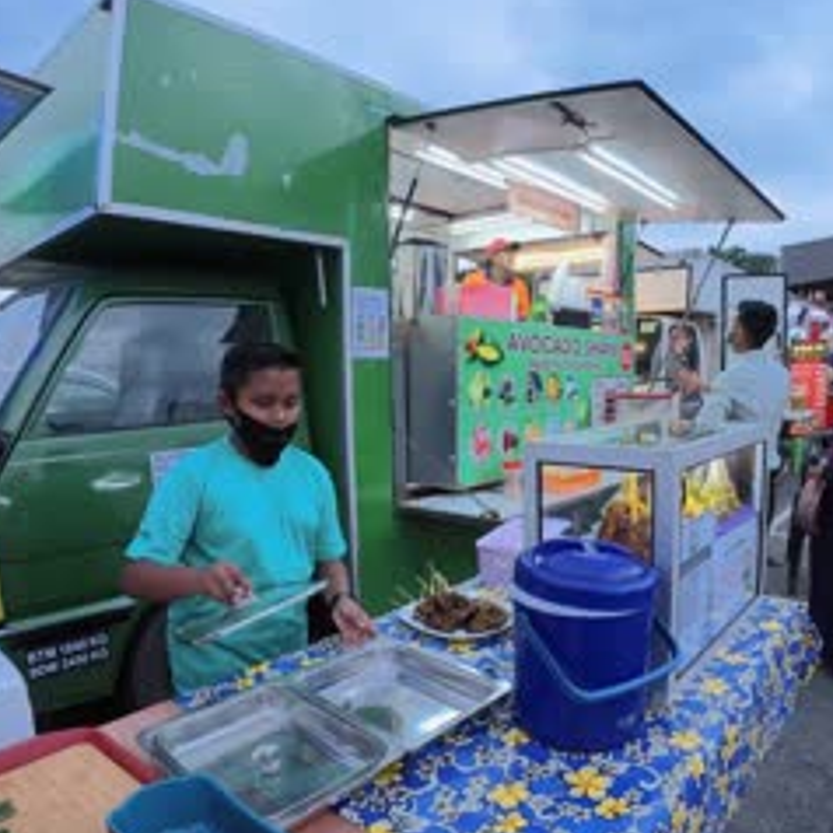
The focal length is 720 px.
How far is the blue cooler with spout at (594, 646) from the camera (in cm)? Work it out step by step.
Edges: (591, 540), (591, 752)
Actual size ≈ 38.2 cm
Size in the image = 752 - 540 = 212 px
Distance = focal length · actual size / size in the image = 720 · 38.2 / 212 = 129.7 cm
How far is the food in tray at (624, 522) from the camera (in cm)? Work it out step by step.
Edges: (643, 474), (643, 558)
Actual size ≈ 19.5 cm
Size in the image = 558 - 474 = 84 px
Distance = focal length · actual size / size in the image = 720 · 19.5 / 84 = 167.1 cm
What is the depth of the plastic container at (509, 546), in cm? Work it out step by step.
Edges: (486, 585), (560, 518)
Actual size ≈ 31.9 cm
Size in the image = √((560 - 486)² + (585 - 518)²) = 100 px
Distance = focal length · actual size / size in the image = 720 · 31.9 / 100 = 229.7 cm
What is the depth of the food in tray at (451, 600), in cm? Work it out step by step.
Edges: (415, 585), (506, 626)
Actual size ≈ 26.9 cm
Size in the image = √((506 - 415)² + (626 - 585)²) = 100 px
Distance = focal length · actual size / size in the image = 720 · 26.9 / 100 = 193.7 cm
